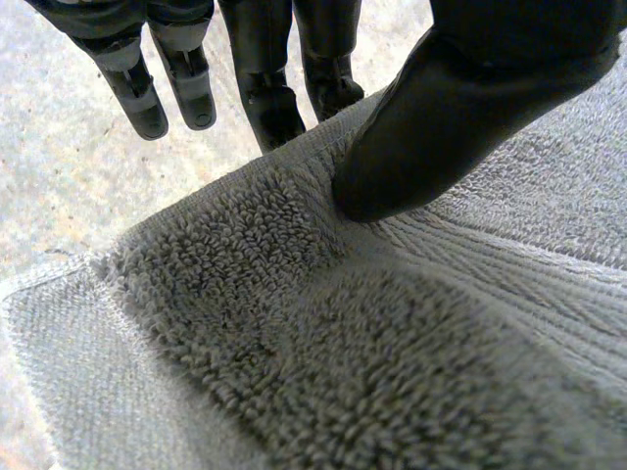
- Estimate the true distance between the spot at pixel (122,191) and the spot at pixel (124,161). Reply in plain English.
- The direct distance between the spot at pixel (122,191) and the spot at pixel (124,161) works out to 1.5 in.
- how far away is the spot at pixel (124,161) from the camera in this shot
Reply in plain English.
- By my estimate, the spot at pixel (124,161) is 18.5 in from the camera.
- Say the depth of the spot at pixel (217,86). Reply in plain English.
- From the viewpoint of this photo, the spot at pixel (217,86) is 20.7 in away.
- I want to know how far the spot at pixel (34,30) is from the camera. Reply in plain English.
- Measured from the camera, the spot at pixel (34,30) is 17.0 in away.
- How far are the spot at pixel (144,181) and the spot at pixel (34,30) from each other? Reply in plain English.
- The spot at pixel (144,181) and the spot at pixel (34,30) sit about 7.9 in from each other.
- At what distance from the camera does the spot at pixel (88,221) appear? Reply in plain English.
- Looking through the camera, the spot at pixel (88,221) is about 17.8 in away.
